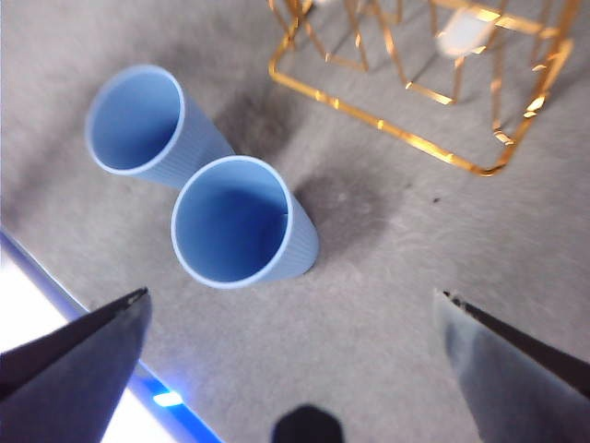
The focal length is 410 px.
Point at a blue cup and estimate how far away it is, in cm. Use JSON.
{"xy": [148, 131], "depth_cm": 35.7}
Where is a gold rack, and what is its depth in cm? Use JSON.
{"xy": [548, 65], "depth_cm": 27.7}
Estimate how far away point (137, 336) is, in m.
0.116
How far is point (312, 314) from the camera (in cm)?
33.5
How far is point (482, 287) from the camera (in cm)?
30.1
